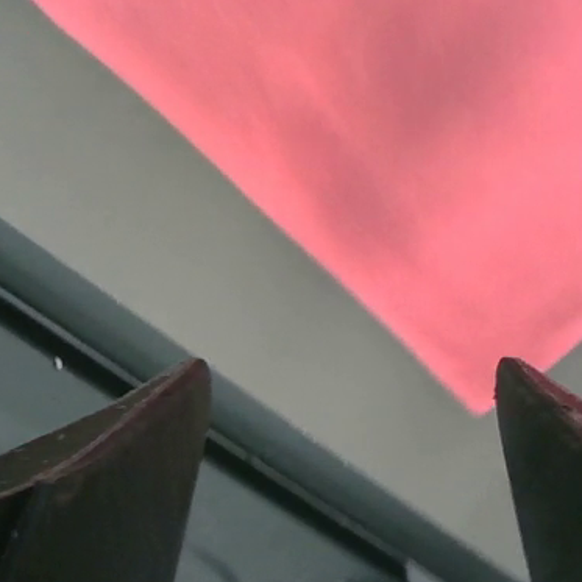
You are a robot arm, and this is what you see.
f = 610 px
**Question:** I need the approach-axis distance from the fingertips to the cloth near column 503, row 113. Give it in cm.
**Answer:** Around 10.1cm

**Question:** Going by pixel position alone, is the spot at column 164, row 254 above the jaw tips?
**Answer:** Yes

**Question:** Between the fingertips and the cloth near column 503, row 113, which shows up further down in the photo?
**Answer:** The fingertips

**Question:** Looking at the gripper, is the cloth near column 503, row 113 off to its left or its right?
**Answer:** Right

